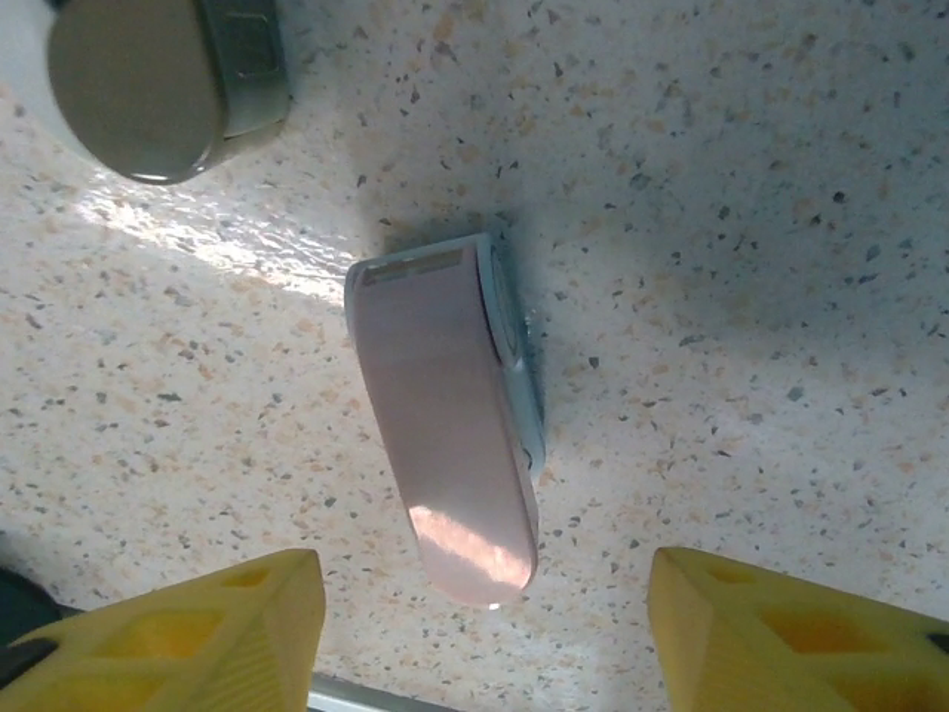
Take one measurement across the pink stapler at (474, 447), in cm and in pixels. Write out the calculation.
True size: about 6.7 cm
Endpoints: (413, 248), (519, 594)
Size in pixels = sqrt((519 - 413)^2 + (594 - 248)^2) = 362 px
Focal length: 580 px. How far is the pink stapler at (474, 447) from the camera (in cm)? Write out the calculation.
Distance from the camera = focal length * true size / size in pixels = 580 * 6.7 / 362 = 10.7 cm
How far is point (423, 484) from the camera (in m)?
0.104
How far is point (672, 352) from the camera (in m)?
0.127
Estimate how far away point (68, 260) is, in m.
0.125
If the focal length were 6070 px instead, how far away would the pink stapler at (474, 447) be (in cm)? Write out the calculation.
Distance from the camera = focal length * true size / size in pixels = 6070 * 6.7 / 362 = 112.3 cm
